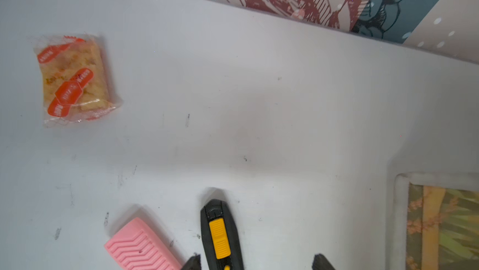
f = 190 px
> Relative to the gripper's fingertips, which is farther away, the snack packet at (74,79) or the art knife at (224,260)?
snack packet
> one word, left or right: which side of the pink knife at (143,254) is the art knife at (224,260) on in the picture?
right
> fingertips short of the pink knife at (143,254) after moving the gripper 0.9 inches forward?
yes
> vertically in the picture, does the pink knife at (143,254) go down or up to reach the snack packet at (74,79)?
up
